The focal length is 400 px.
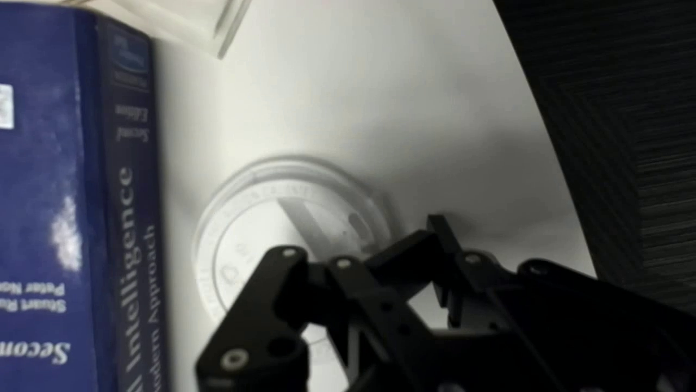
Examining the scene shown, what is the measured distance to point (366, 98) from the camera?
0.168 m

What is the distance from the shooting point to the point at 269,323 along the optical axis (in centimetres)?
9.7

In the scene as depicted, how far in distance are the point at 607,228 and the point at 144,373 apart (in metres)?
1.035

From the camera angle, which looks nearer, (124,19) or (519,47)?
(124,19)

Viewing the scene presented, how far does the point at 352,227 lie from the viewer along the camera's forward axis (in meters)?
0.165

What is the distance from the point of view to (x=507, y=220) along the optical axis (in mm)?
178

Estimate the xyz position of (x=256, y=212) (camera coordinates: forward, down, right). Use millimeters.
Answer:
(164, 6, -39)

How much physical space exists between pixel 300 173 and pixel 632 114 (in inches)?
39.43

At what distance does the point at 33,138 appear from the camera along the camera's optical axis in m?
0.127

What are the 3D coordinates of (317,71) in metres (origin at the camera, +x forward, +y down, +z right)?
(0.166, -0.053, -0.014)

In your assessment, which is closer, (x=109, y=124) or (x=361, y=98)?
(x=109, y=124)

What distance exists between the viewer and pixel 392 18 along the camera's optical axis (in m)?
0.163

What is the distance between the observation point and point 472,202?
176 mm

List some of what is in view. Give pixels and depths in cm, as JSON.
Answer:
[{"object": "small round white lid", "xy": [255, 245], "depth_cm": 16.6}]

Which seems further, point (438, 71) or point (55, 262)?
point (438, 71)

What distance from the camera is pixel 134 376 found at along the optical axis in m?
0.151

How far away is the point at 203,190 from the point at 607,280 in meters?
1.051

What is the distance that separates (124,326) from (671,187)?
1.131 metres
